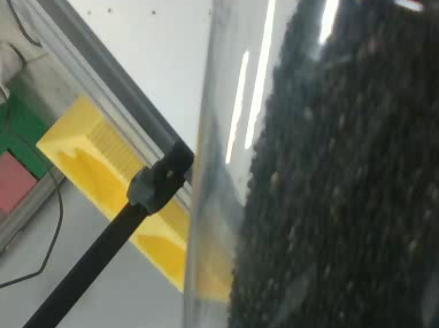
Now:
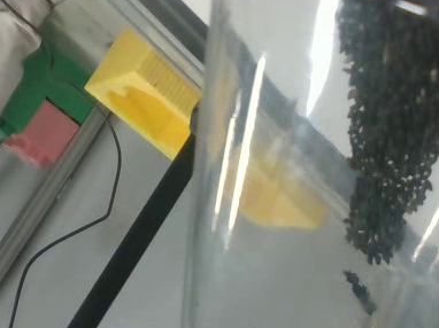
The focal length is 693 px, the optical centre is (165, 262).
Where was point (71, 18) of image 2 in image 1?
[42, 77]
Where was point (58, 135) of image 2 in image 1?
[14, 187]
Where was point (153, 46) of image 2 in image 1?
[105, 114]
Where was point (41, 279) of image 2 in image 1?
out of view
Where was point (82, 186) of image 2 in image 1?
[32, 239]
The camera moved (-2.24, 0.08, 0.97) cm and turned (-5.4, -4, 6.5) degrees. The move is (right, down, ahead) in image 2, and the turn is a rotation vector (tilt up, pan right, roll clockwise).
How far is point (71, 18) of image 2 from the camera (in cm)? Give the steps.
In image 1: (42, 77)
Lens distortion: small
With the camera's turn undone = (42, 77) rotated by (5.4, 4, -6.5) degrees = (64, 20)
Shift in x = 64 − 71 = -7 px, too small to triangulate
Depth by eye ≈ 218.3 cm
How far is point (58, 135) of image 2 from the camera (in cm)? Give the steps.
In image 1: (14, 187)
Lens distortion: small
With the camera's turn undone = (14, 187) rotated by (5.4, 4, -6.5) degrees = (51, 137)
Shift in x = 51 − 58 = -7 px, too small to triangulate
Depth by eye ≈ 246.8 cm
